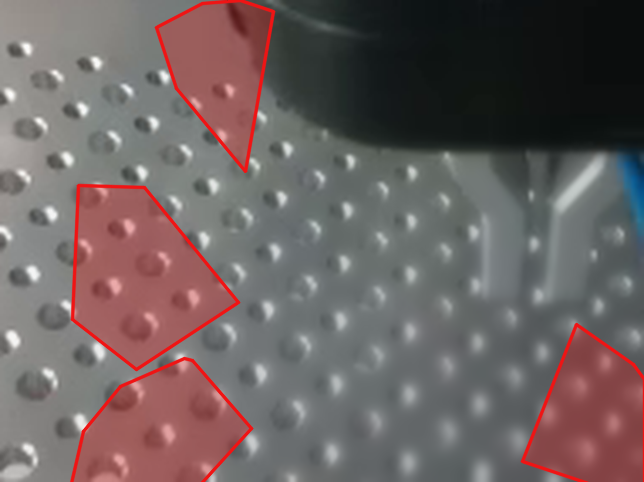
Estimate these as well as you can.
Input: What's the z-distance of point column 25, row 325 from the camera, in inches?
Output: 10.6 in
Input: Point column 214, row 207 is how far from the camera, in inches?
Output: 11.9 in
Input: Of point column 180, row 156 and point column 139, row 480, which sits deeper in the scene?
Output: Point column 180, row 156
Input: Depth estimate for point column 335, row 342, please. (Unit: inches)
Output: 11.1 in
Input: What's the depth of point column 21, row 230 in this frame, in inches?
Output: 11.2 in
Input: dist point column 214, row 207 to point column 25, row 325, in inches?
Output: 2.4 in
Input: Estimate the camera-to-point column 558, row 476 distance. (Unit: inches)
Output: 10.6 in
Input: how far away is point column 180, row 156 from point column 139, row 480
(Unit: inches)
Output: 4.1 in
